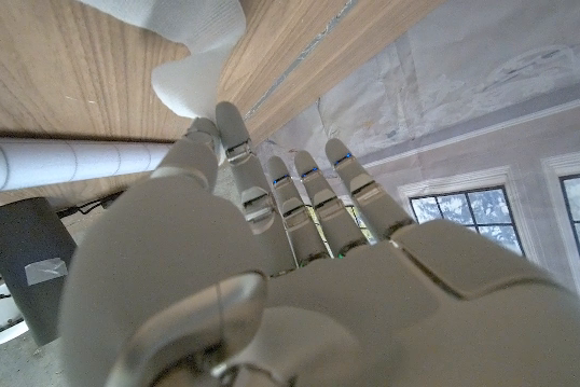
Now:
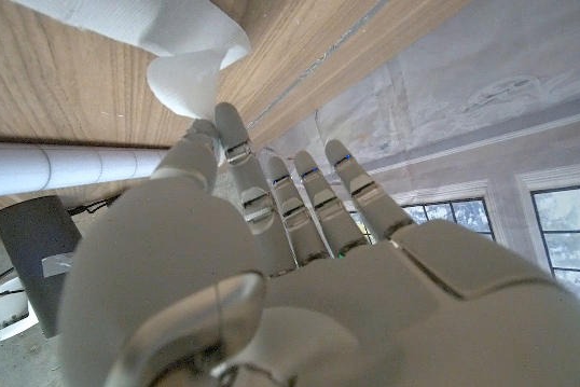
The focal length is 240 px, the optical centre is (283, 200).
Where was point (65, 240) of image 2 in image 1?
[54, 244]
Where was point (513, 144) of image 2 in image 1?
[540, 125]
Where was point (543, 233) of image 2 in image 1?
[574, 223]
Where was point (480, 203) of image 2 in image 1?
[500, 192]
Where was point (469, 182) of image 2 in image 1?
[488, 169]
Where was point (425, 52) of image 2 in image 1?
[437, 26]
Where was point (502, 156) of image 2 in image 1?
[527, 139]
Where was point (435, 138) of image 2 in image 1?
[449, 122]
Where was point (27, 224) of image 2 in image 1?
[8, 228]
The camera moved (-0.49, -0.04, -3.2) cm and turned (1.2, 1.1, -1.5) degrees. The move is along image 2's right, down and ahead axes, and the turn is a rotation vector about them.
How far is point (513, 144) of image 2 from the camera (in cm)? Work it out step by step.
Match in image 1: (540, 125)
Lens distortion: small, but non-square pixels can throw off triangulation
Depth by eye ≈ 39.2 cm
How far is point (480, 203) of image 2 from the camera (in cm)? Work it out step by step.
Match in image 1: (500, 192)
Lens distortion: small
Corrected for the turn = (500, 192) rotated by (-1.2, -1.1, 1.5) degrees = (492, 203)
Shift in x = 492 - 480 = 12 px
Pixels from centre = 492 - 283 = 209 px
Depth = (focal length * move right - pixels from centre * move ahead) / shift = (240 * (-0.49) - 209 * (-3.2)) / 12 = (-117.6 - (-668.8)) / 12 = 551.2 / 12 = 45.9 cm
